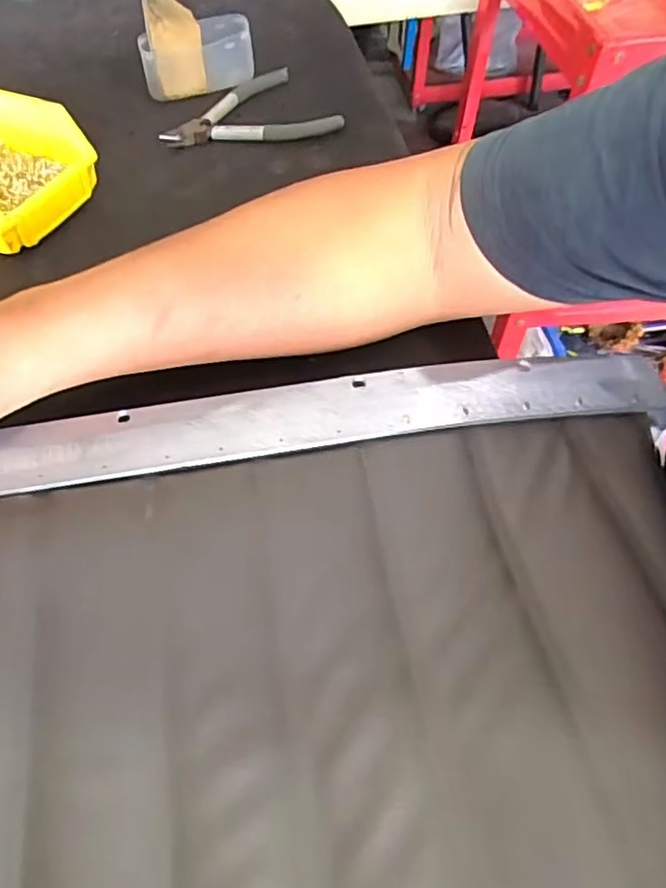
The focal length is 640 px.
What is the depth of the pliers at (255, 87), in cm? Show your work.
Opposite edges: (159, 136), (345, 124)
True size across the line of sight ≈ 16.0 cm
Size in pixels = √((345 - 159)² + (136 - 124)²) = 186 px
Depth = focal length × true size / size in pixels = 640 × 16.0 / 186 = 55.1 cm
